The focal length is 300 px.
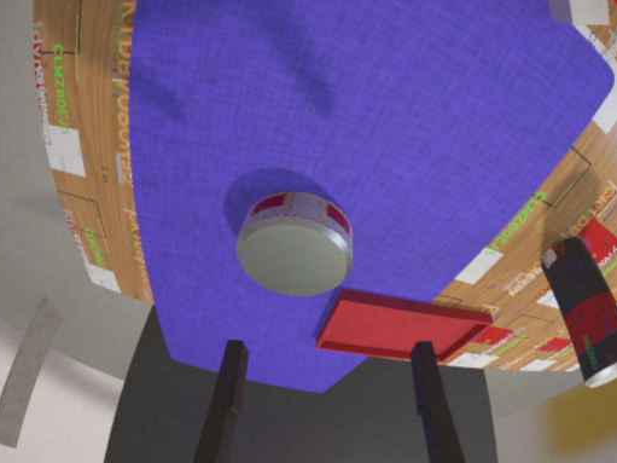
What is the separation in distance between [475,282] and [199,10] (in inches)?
12.42

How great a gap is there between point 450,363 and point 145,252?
451 mm

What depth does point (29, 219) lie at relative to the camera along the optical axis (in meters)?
1.266

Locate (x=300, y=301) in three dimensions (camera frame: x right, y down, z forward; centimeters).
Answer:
(-0.9, 7.2, 30.7)

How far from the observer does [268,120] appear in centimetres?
17.6

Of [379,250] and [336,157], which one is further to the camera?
[379,250]

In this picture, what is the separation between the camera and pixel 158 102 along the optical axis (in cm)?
17.0

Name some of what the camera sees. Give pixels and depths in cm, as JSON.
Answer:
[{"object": "tray", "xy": [396, 327], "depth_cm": 32.2}, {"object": "block", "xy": [570, 11], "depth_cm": 8.1}, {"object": "can", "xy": [296, 243], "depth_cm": 19.7}]

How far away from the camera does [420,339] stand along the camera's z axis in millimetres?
340

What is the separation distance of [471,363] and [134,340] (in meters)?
2.621

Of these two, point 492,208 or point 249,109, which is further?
point 492,208

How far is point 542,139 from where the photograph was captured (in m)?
0.154

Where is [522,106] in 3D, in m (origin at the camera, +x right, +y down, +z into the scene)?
(0.130, -0.080, 0.144)

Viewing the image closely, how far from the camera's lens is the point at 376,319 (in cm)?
31.4

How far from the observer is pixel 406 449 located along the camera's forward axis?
1.853 ft

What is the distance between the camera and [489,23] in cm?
11.6

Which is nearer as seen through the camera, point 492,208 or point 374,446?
point 492,208

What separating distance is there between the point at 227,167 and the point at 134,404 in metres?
0.582
